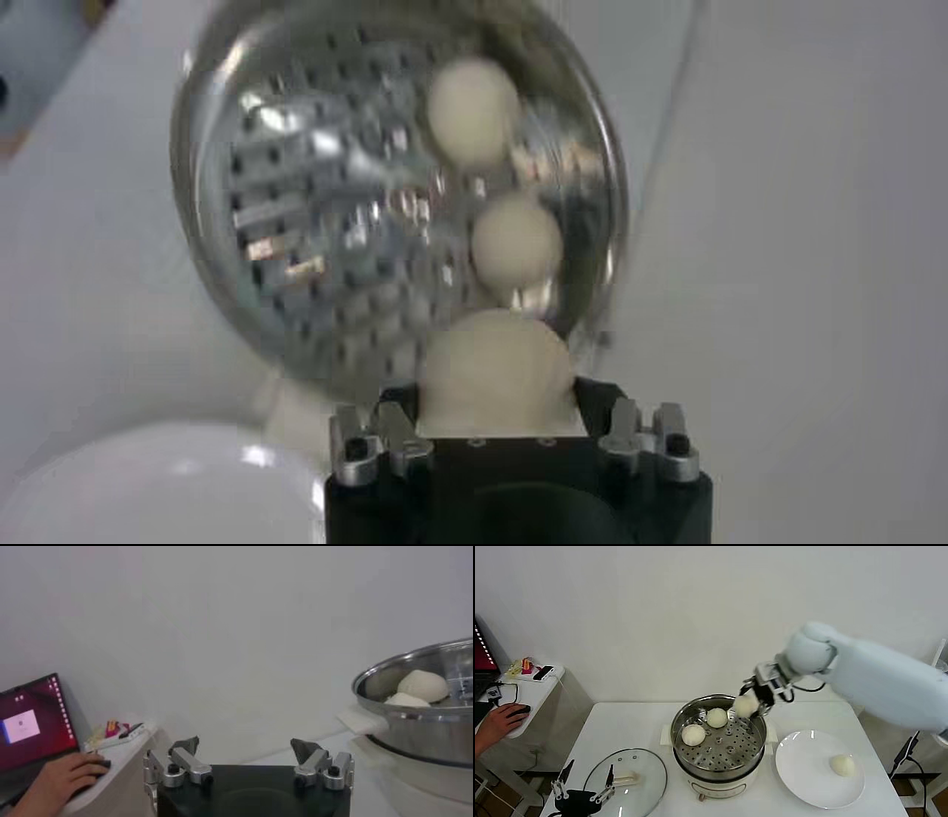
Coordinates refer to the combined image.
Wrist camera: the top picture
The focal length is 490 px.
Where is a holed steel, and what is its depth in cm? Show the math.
Pixel: (356, 222)
Edge pixels: (177, 201), (627, 201)
Span in the image = 627 − 177 = 450 px
Physical span ≈ 29.3 cm
Depth = focal length × physical span / span in the image = 490 × 29.3 / 450 = 31.9 cm
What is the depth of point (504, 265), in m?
0.367
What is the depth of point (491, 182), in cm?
39.3
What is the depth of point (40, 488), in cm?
35.9
